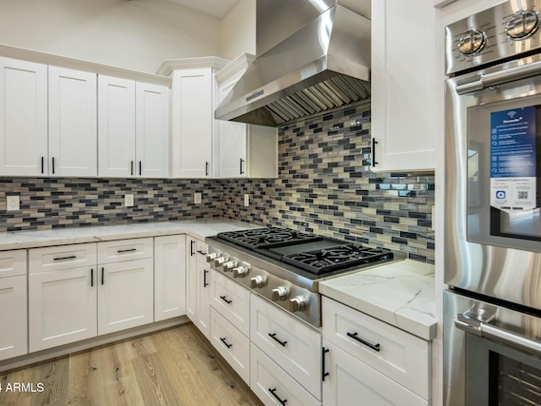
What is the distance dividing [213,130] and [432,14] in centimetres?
214

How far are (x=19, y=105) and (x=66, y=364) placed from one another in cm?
201

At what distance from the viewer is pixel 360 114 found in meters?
1.90

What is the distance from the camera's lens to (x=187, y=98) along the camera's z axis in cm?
299

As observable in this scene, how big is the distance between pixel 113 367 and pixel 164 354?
35 cm

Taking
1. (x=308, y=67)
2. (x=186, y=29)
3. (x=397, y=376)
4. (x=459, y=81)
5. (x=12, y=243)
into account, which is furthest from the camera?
(x=186, y=29)

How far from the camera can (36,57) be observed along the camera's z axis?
8.23ft

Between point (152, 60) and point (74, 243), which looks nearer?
point (74, 243)

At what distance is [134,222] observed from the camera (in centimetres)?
321

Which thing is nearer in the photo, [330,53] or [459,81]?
[459,81]

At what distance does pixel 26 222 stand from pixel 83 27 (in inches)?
73.3

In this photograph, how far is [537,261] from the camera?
0.71 metres

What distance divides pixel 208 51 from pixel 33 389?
11.3 ft

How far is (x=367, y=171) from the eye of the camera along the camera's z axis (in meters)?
1.87

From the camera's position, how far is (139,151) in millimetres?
2942

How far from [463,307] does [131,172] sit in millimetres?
2808

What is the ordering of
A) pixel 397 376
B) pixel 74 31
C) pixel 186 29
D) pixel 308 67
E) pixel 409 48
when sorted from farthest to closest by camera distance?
pixel 186 29, pixel 74 31, pixel 308 67, pixel 409 48, pixel 397 376

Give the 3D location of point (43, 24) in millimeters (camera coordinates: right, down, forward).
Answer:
(-1999, -1575, 2797)

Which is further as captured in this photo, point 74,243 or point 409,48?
point 74,243

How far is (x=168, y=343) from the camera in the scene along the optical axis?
2.61 m

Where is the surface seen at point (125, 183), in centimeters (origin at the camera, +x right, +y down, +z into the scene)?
(-145, -20, 317)

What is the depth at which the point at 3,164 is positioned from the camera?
2.43m

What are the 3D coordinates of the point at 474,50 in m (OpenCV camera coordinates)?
(0.55, -0.41, 0.82)
